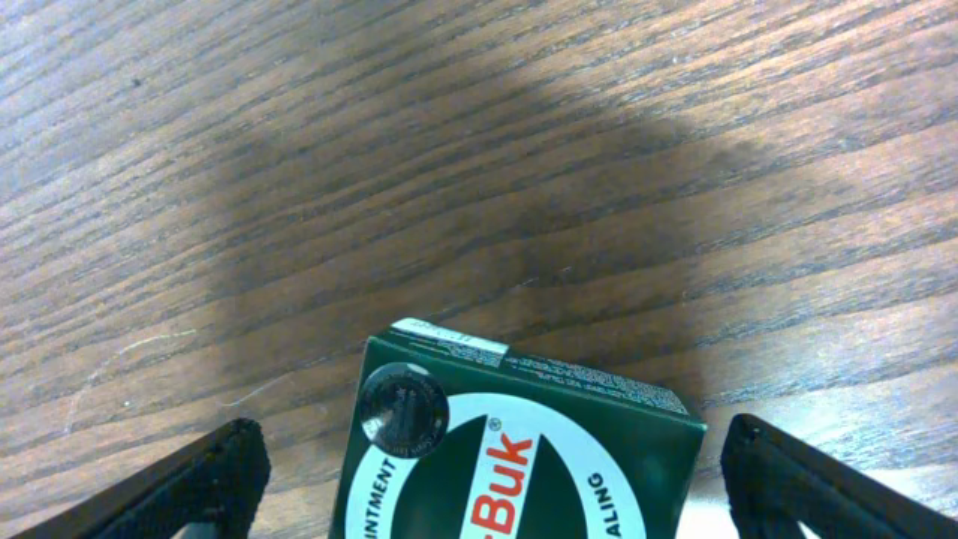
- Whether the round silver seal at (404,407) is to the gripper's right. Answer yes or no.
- no
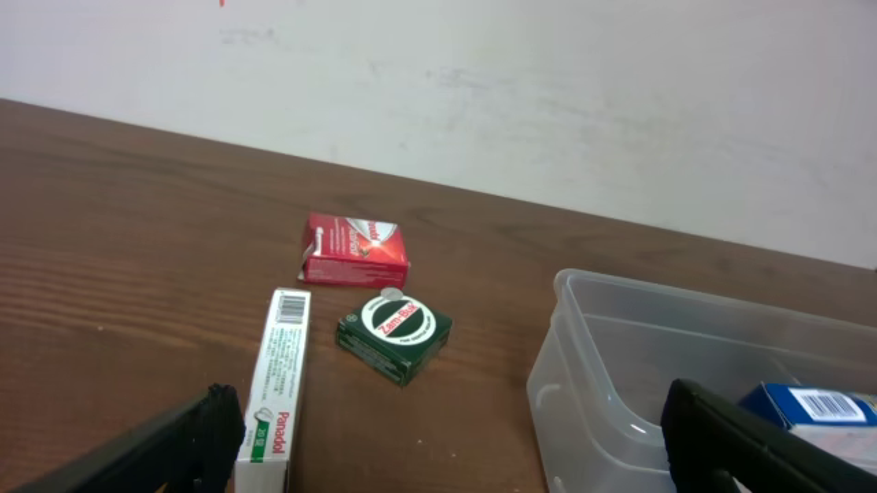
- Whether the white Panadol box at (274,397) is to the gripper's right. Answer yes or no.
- no
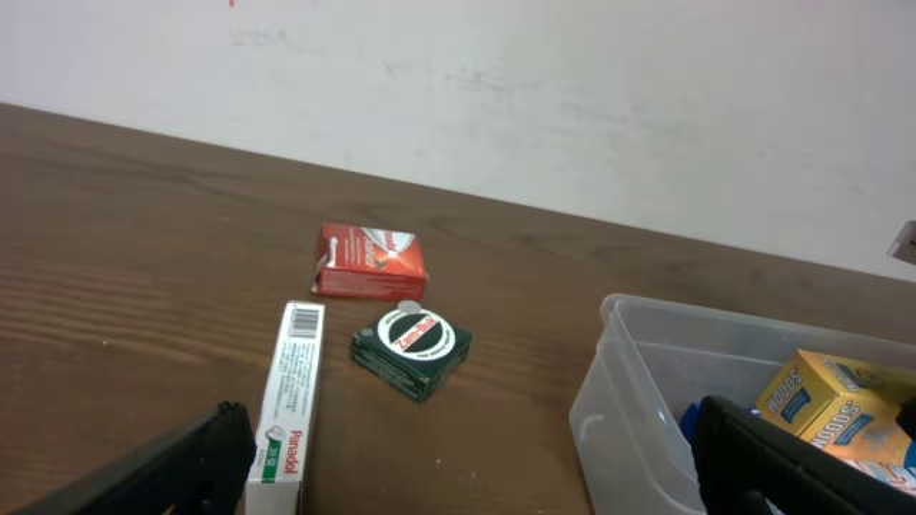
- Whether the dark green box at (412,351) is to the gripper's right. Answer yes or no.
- no
